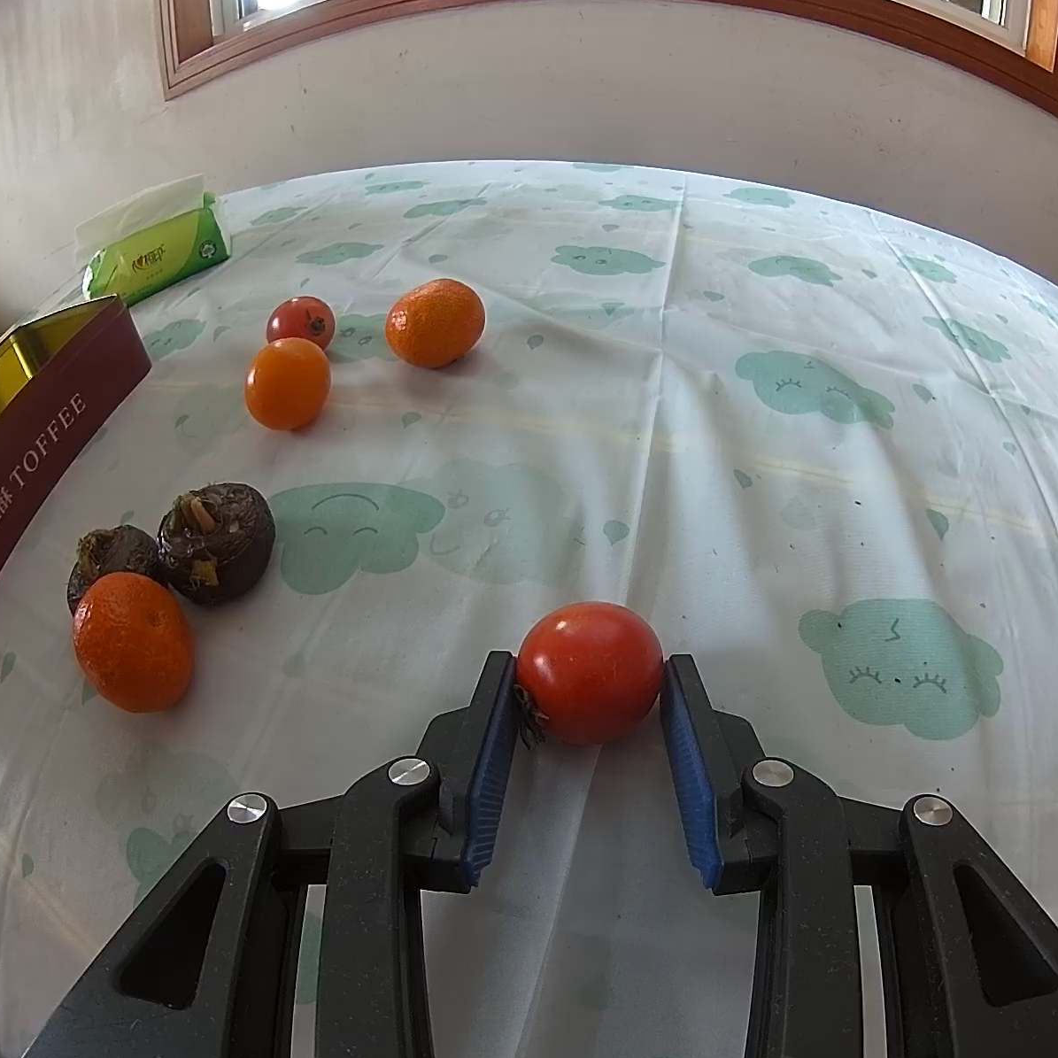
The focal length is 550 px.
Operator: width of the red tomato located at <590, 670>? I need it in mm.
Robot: Looks like 31 mm.
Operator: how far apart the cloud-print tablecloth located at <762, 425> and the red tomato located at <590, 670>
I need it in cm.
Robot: ~12.6 cm
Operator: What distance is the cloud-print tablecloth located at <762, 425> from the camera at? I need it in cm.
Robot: Depth: 19.1 cm.
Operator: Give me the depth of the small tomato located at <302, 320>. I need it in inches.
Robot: Close to 8.1 in.
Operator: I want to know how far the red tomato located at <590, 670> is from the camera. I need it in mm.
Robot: Approximately 106 mm.
